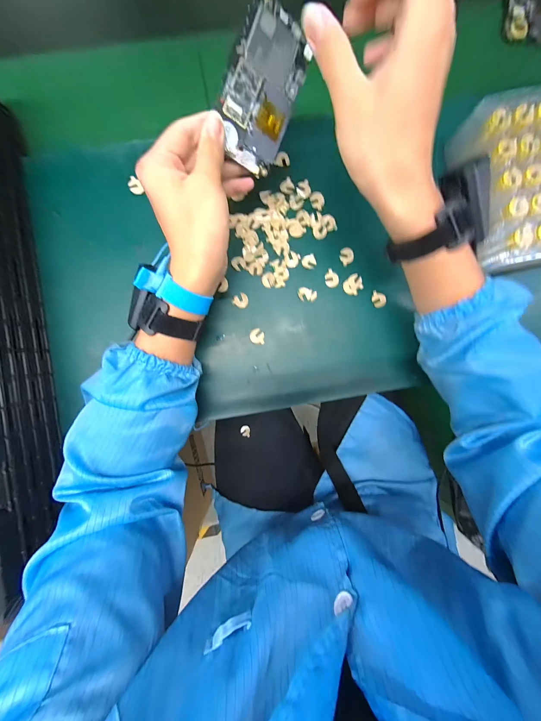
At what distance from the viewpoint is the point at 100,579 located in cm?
21.0

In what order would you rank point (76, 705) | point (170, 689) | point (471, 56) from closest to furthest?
point (76, 705) → point (170, 689) → point (471, 56)

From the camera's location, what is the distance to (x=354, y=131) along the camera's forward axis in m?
0.20

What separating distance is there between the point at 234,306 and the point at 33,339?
242 millimetres

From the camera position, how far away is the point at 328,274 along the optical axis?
333 millimetres

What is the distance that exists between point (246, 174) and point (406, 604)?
407 millimetres

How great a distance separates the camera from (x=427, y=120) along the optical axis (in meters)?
0.18

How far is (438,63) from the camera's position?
0.17 meters

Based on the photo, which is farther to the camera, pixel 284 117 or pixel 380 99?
pixel 284 117

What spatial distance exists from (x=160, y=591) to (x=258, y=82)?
474mm

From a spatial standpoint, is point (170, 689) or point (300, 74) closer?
point (170, 689)

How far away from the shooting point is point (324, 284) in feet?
1.09

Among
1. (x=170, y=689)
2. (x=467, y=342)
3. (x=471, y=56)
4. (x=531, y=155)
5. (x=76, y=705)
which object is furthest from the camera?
(x=471, y=56)

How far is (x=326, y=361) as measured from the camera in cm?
33.0

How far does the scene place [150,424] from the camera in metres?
0.27

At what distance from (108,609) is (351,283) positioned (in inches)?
15.24

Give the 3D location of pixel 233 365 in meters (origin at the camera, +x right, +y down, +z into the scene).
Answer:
(-0.047, 0.006, 0.334)

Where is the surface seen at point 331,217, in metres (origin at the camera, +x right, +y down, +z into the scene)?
(0.076, -0.179, 0.330)

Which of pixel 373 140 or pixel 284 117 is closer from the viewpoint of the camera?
pixel 373 140

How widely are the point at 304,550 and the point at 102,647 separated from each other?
16.9 cm

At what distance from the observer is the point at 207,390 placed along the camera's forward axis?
0.33m

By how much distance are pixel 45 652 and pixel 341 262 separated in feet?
1.40

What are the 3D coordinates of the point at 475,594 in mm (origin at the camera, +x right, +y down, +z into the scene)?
(153, 175, 196)
